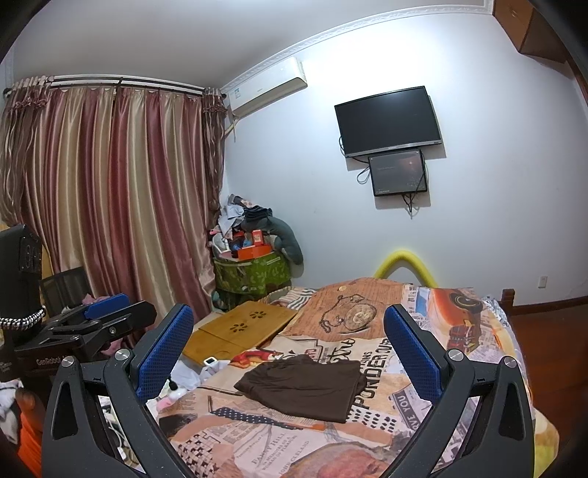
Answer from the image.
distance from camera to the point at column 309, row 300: 102.5 centimeters.
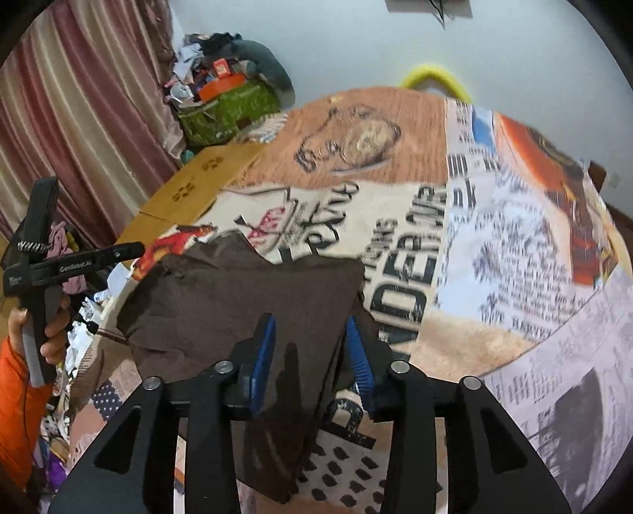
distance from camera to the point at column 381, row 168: 37.0 centimeters.
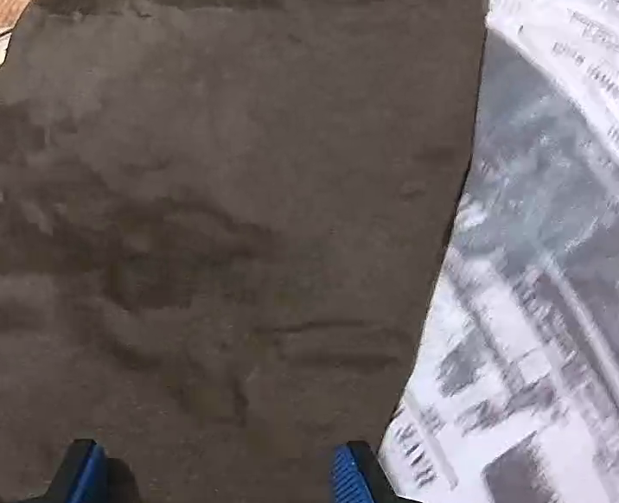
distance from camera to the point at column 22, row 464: 11.7 centimeters.
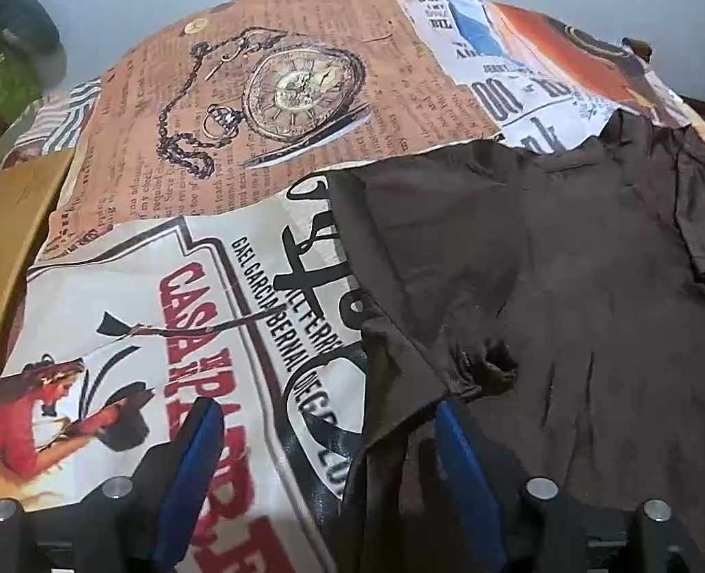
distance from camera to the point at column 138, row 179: 37.1 centimeters.
